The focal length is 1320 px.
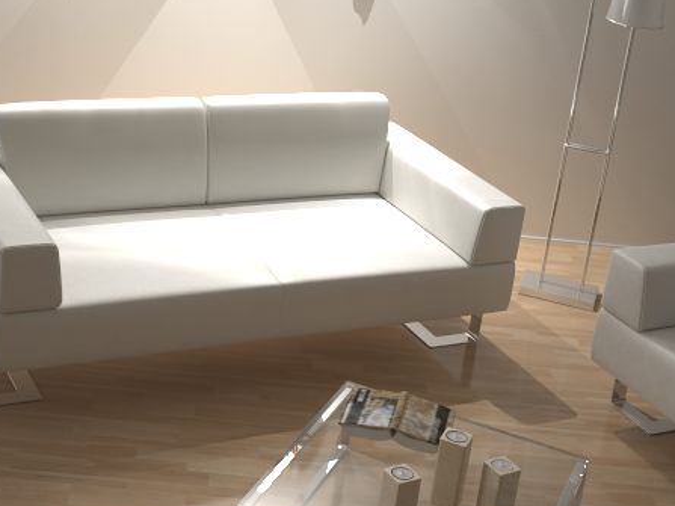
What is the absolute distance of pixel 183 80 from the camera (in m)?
5.37

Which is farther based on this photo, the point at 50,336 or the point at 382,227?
the point at 382,227

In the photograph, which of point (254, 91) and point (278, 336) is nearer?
point (278, 336)

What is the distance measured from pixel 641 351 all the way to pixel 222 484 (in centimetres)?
133

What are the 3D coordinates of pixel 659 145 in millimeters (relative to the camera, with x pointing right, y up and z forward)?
(1347, 455, 5592)

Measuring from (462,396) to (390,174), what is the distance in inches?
34.9

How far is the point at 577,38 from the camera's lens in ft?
17.7

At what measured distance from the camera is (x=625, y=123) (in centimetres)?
554

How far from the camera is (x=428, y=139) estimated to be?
5.53m

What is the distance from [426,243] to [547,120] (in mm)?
1293

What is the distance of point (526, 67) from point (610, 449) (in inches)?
72.1

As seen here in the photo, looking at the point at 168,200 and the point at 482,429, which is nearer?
the point at 482,429

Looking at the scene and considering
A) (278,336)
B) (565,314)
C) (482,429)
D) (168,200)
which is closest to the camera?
(482,429)

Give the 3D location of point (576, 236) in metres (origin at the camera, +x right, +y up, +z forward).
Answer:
(1.02, 0.08, 5.74)

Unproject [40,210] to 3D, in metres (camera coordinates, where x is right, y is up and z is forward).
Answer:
(-0.96, 0.14, 4.25)

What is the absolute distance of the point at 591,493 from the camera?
395 centimetres

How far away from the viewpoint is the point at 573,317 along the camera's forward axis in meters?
5.04

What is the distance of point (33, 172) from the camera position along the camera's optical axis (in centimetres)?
420

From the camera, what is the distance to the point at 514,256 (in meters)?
4.47

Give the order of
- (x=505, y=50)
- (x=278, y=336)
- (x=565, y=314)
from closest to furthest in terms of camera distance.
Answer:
1. (x=278, y=336)
2. (x=565, y=314)
3. (x=505, y=50)

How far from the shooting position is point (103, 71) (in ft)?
17.5

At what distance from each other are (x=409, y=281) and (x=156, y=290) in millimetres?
864

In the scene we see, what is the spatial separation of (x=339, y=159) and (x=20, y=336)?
1473mm
